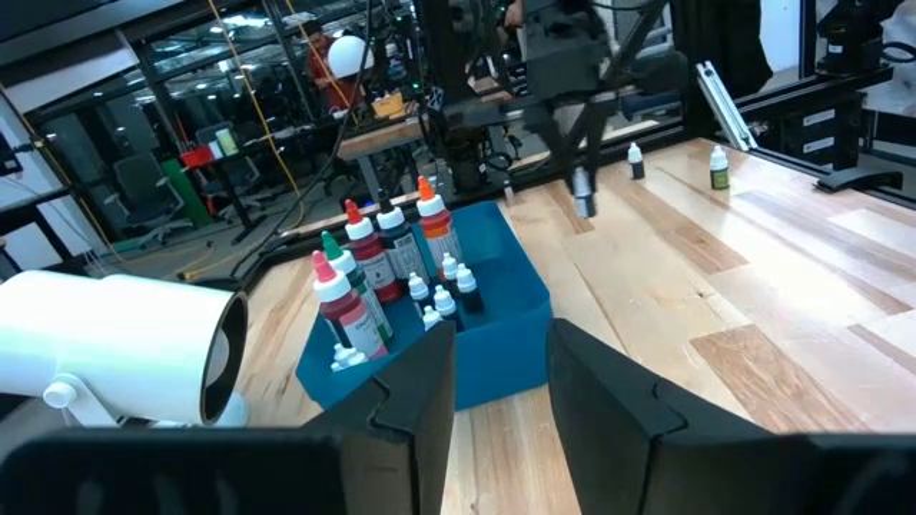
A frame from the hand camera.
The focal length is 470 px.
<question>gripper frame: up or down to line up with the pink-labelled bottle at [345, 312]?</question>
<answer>down</answer>
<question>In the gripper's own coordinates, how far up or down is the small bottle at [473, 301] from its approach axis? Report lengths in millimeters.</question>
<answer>down 133 mm</answer>
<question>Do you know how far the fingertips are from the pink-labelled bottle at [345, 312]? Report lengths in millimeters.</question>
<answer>282 mm</answer>
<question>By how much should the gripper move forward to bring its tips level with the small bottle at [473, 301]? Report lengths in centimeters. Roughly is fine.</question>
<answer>31 cm</answer>
